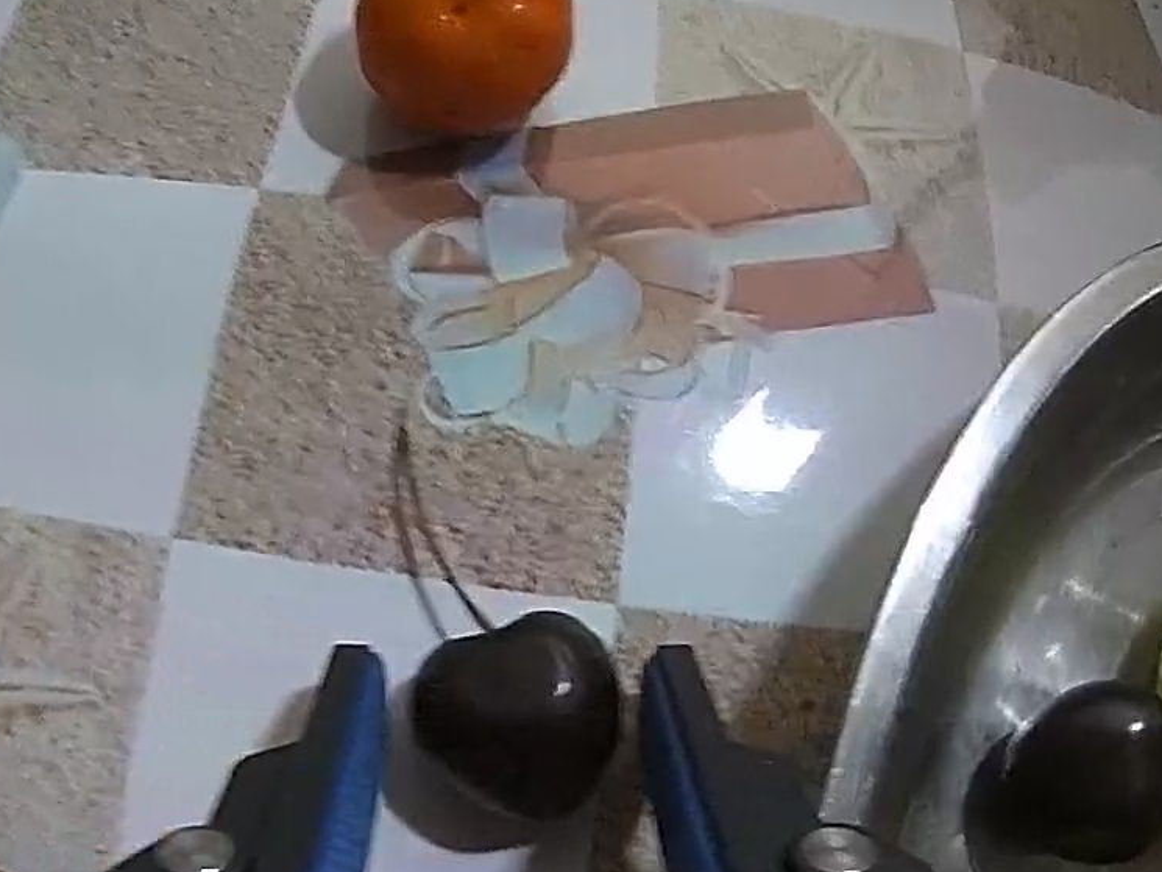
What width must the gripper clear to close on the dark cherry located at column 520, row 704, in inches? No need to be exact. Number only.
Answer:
1
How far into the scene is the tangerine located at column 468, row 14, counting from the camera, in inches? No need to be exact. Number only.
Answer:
5
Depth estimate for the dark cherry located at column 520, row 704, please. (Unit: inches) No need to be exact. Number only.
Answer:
5
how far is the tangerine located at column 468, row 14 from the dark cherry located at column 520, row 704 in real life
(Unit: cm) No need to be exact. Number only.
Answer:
10
